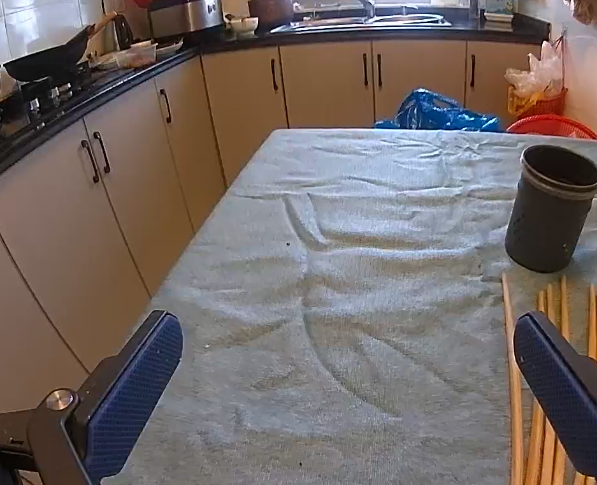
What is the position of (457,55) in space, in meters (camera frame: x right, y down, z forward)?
(0.590, -0.702, 1.273)

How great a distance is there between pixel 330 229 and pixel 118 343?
1002mm

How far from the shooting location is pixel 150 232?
130.1 cm

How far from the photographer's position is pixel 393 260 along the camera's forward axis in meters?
0.369

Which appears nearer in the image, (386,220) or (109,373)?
(109,373)

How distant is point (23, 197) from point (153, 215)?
578 mm

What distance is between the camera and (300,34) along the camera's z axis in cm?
136.7

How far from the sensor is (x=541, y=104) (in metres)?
1.066

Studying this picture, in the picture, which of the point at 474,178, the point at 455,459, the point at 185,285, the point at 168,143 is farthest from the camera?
the point at 168,143

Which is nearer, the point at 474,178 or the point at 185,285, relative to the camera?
the point at 185,285

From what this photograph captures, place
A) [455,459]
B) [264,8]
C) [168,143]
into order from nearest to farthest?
[455,459], [168,143], [264,8]

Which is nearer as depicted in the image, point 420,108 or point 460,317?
point 460,317

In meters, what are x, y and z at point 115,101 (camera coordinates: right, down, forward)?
(-0.568, -0.406, 1.039)

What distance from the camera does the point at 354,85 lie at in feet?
4.715

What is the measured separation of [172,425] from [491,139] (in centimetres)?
59.0

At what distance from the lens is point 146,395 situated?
0.306 feet

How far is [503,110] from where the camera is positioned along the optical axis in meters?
1.342

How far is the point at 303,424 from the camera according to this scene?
9.72 inches

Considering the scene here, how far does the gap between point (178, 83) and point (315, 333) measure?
1.340 metres

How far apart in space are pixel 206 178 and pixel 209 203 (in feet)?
0.399

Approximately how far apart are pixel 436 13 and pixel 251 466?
6.498ft

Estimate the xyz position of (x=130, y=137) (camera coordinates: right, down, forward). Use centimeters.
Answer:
(-54.3, -31.7, 113.6)

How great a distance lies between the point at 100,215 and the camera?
104.4cm
